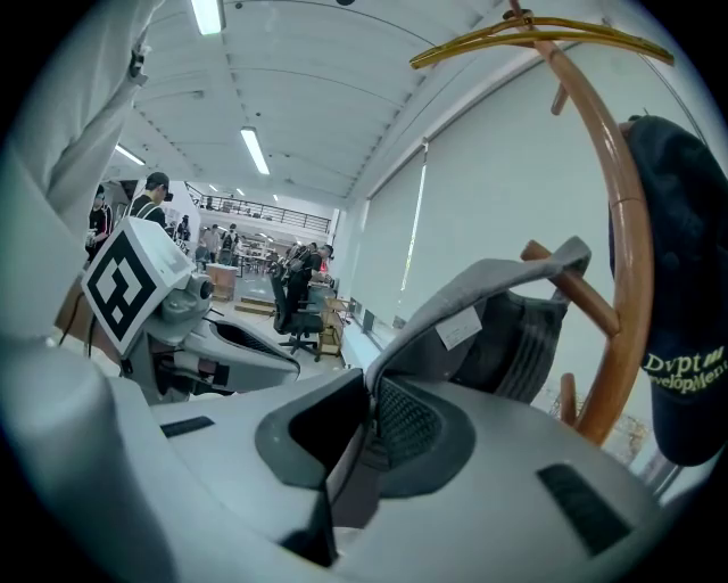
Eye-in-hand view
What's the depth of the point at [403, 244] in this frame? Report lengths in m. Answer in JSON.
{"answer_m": 1.58}
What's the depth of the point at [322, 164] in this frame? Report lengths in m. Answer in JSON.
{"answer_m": 2.55}
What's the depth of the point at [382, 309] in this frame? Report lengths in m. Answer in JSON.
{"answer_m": 1.76}
